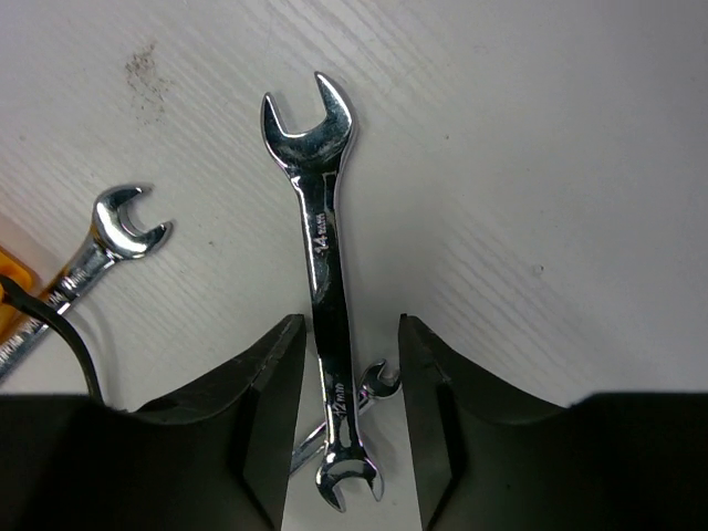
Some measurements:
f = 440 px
- Which sideways move, left or right, lines the gripper up with the large wrench at column 311, row 157?
- Left.
- is the silver wrench at column 377, row 387 down or up from the large wrench at column 311, row 157 in the photo? one word answer
- Down.
